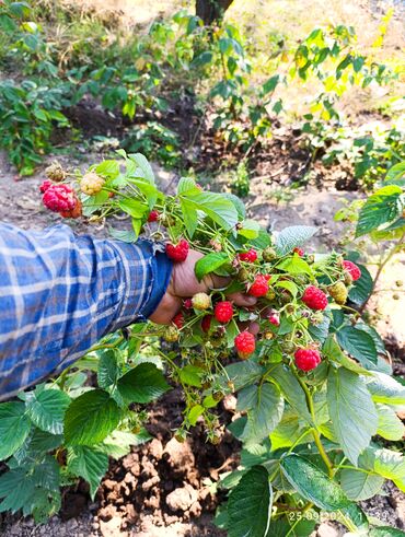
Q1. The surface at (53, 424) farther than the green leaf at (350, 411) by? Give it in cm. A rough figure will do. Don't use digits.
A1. Ten centimetres

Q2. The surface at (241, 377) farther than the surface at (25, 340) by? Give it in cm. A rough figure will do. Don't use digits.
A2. Thirteen centimetres

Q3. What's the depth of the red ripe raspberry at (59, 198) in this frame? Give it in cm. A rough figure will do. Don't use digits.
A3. Fifty-one centimetres

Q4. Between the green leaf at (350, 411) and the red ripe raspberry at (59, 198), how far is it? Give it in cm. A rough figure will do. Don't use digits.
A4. Thirty-one centimetres

